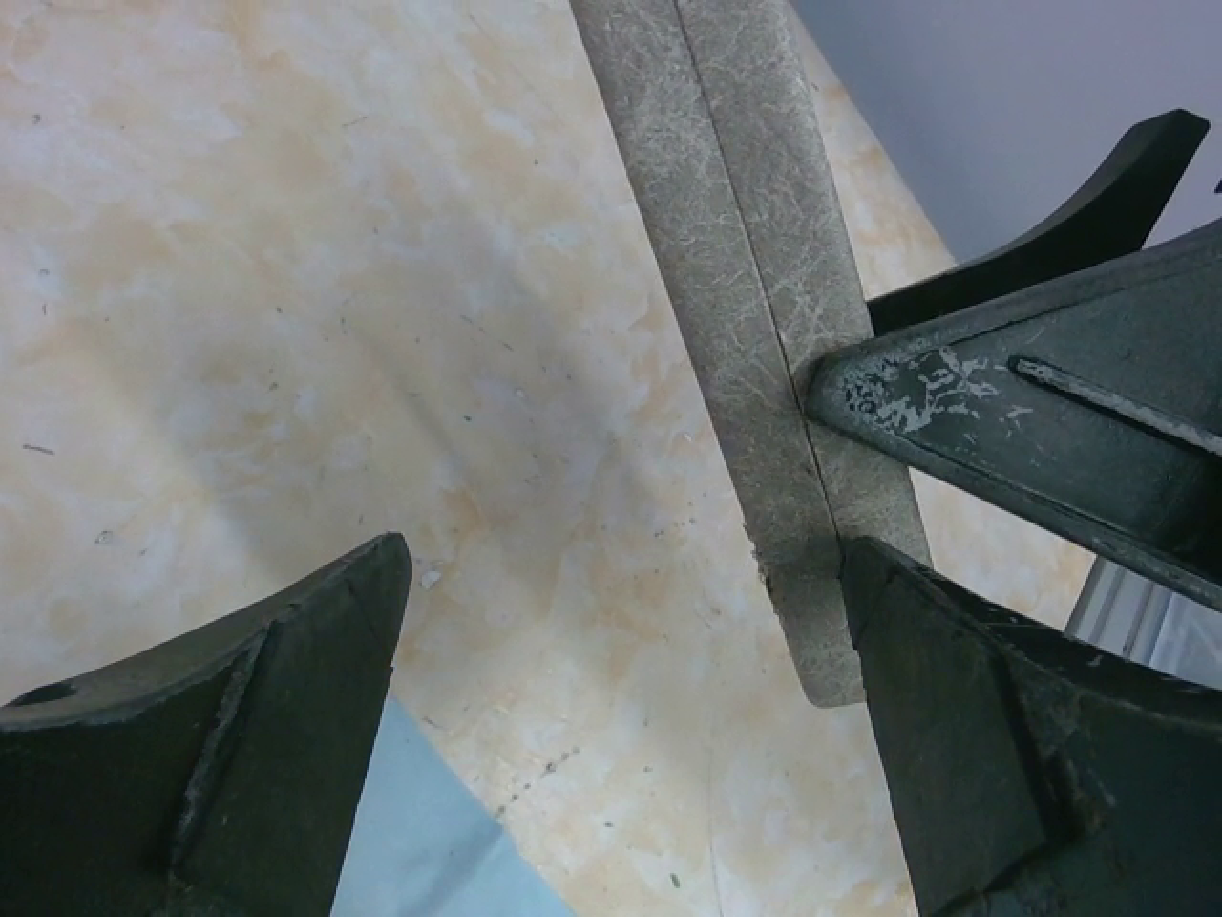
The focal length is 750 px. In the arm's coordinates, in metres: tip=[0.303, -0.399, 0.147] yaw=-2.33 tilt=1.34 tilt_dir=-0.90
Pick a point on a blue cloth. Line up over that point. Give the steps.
Blue cloth: pixel (430, 854)
Going straight down, the gripper lands at: (433, 654)
Error right in the image ≈ 0.007 m
Error up in the image ≈ -0.061 m
Image right, in the arm's axes = (cos(yaw), sin(yaw)) = (cos(-2.33), sin(-2.33)) = (-0.688, -0.725)
Image up, in the arm's axes = (-sin(yaw), cos(yaw)) = (0.725, -0.688)
Move = error right × image right + error up × image up = 0.007 × (-0.688, -0.725) + (-0.061) × (0.725, -0.688) = (-0.049, 0.037) m
Goal = tip + move = (0.303, -0.399) + (-0.049, 0.037) = (0.254, -0.362) m
Length of the move = √((-0.049)² + 0.037²) = 0.061 m
Lined up before the move (within 0.02 m)? 0.061 ≥ 0.02, so no
